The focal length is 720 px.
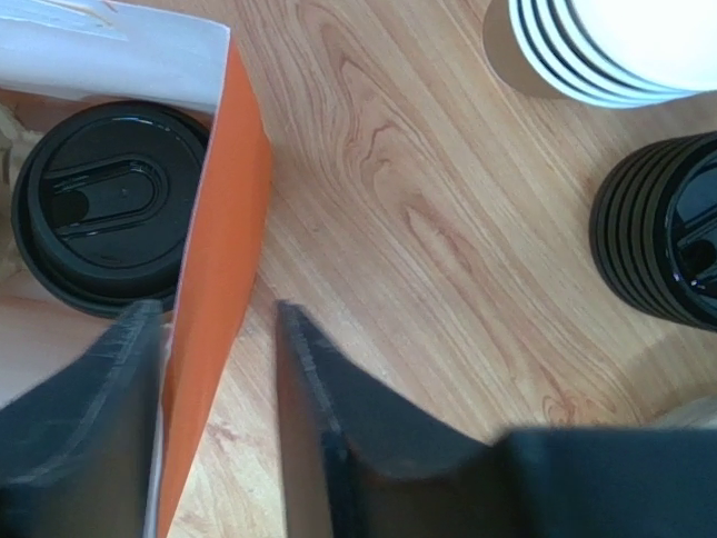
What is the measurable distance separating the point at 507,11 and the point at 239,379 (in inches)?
8.91

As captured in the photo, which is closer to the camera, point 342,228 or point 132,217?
point 132,217

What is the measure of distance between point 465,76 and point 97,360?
32.0cm

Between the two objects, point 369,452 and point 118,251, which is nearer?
point 369,452

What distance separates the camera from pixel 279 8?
0.371 m

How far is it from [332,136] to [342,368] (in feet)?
0.951

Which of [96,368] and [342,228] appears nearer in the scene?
[96,368]

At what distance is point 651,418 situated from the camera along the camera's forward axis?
0.420 m

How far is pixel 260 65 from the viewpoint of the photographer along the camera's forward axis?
37.4 cm

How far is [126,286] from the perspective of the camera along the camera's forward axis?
25.4 centimetres

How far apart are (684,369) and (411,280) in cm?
15.0

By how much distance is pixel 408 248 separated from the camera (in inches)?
15.53

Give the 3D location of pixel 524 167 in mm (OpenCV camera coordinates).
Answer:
(84, -54, 395)

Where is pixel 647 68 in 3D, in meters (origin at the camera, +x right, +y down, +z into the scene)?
(0.091, -0.065, 0.249)

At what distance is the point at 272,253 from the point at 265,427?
9.6cm

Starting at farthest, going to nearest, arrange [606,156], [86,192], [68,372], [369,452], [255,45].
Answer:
[606,156], [255,45], [86,192], [68,372], [369,452]

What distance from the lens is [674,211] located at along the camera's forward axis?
0.342 m

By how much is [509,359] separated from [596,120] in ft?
0.435

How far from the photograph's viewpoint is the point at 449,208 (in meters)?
0.394

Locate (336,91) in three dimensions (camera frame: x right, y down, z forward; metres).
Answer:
(-0.012, -0.094, 0.380)

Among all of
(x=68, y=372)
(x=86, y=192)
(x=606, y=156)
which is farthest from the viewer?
(x=606, y=156)

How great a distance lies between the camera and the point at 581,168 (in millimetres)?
399

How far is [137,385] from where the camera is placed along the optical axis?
0.101 metres
